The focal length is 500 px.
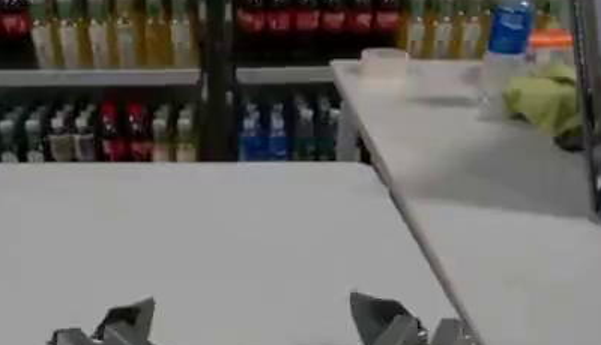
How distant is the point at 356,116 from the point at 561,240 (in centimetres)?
41.0

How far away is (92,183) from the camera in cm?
56.4

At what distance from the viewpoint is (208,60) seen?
122.0 centimetres

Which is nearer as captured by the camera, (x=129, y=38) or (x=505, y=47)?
(x=505, y=47)

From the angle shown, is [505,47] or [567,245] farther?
[505,47]

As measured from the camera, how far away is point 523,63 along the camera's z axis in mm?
887

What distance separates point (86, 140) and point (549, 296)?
122.2 centimetres

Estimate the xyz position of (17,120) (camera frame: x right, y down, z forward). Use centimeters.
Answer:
(-81.7, -15.2, 136.2)

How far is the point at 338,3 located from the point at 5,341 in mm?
1181

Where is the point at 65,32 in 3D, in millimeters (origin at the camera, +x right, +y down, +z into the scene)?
(-605, -362, 1242)

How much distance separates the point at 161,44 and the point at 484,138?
87.0cm

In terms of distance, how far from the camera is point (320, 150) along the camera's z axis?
145.4 cm

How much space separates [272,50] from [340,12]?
0.197 m

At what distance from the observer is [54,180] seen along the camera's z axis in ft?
1.859

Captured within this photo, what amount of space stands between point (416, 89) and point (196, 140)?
0.664 meters

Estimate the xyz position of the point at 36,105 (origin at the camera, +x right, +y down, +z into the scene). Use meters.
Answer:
(-0.812, -0.208, 1.463)

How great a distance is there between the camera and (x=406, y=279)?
1.448 feet

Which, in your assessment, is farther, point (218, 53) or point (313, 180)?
point (218, 53)

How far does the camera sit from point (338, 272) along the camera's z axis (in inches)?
17.53

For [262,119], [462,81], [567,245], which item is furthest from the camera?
[262,119]

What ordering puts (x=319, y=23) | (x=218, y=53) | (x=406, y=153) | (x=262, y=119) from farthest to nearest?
(x=262, y=119) > (x=319, y=23) > (x=218, y=53) > (x=406, y=153)

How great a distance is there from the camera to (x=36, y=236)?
0.459 meters

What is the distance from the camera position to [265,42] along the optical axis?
134.5cm
